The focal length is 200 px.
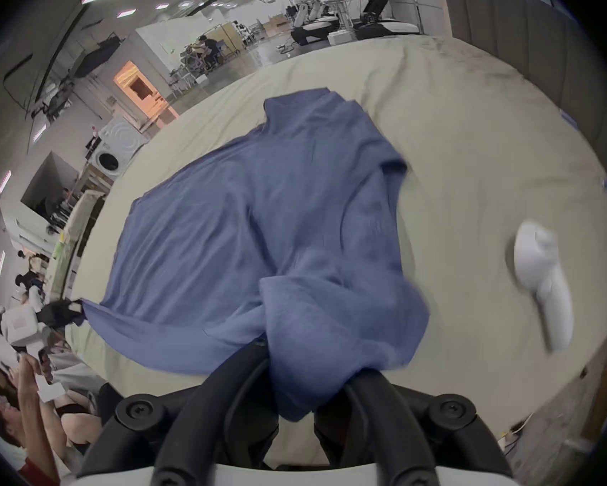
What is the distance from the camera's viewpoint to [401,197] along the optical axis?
215 mm

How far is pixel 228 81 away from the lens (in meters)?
2.722

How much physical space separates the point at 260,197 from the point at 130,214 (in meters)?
0.514

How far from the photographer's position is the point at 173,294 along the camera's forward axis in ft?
0.825

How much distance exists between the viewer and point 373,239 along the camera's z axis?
0.195 meters

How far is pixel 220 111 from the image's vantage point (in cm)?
56.0

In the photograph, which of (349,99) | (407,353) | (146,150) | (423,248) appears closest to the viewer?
(407,353)

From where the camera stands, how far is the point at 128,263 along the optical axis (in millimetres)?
341

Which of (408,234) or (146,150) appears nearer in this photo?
(408,234)

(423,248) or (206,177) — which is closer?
(423,248)

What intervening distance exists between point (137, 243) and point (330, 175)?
0.437 meters

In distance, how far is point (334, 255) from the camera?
0.198 metres

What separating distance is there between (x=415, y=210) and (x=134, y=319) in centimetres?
45.2

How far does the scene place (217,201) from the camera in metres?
0.310

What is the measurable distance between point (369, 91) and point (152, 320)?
1.919 ft

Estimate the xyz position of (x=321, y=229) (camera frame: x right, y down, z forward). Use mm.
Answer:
(20, -14, 220)

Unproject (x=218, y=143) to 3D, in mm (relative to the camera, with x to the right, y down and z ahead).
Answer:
(-202, -240, 424)
